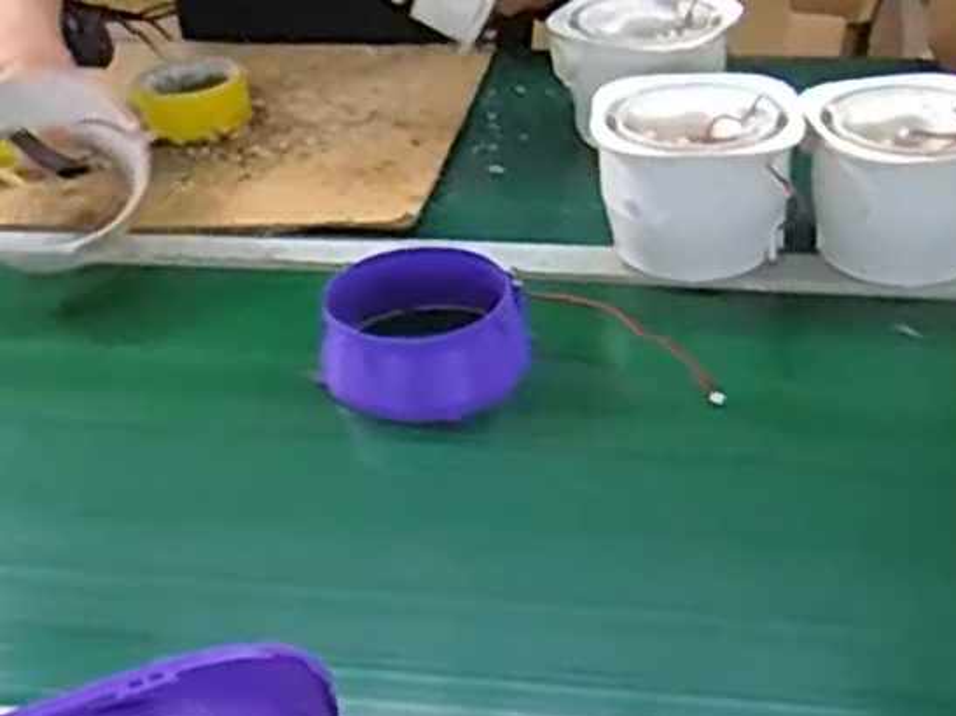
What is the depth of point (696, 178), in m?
0.748
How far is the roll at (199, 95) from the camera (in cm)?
102.6
